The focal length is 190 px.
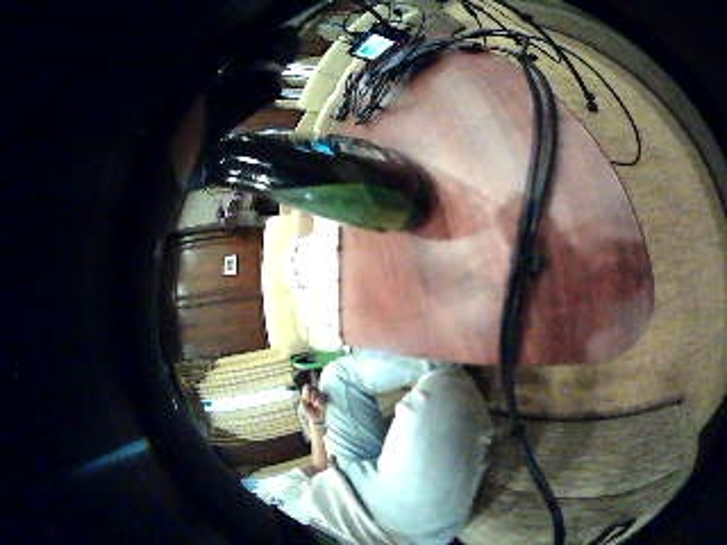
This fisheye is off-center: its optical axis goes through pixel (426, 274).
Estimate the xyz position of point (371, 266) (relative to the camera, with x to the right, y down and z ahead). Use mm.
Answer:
(-62, -9, 204)

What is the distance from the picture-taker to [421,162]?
0.468 ft

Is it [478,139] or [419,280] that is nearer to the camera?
[478,139]

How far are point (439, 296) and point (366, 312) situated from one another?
12.1 cm

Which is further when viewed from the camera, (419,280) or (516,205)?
(419,280)

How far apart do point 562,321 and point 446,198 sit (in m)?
0.109

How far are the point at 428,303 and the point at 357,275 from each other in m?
0.128

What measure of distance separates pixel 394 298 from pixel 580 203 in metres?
0.164

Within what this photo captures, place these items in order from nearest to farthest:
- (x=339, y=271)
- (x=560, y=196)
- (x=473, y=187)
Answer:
1. (x=560, y=196)
2. (x=473, y=187)
3. (x=339, y=271)

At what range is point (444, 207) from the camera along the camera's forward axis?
0.129 metres

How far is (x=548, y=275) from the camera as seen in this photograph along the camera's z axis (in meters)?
0.085

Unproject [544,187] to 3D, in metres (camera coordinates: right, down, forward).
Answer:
(0.061, -0.046, 0.077)

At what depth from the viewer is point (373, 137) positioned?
0.209m

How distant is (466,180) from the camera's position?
0.114 m

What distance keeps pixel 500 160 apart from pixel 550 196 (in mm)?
39

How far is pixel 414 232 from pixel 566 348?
0.138 metres

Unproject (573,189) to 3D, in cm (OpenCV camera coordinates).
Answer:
(7.8, -4.5, 7.1)

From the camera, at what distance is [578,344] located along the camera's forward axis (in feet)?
0.236

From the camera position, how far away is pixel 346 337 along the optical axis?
273 millimetres

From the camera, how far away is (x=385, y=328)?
190mm

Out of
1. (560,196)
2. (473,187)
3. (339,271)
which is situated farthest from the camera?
(339,271)

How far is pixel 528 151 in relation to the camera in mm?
82

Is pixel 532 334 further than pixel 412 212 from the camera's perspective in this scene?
No
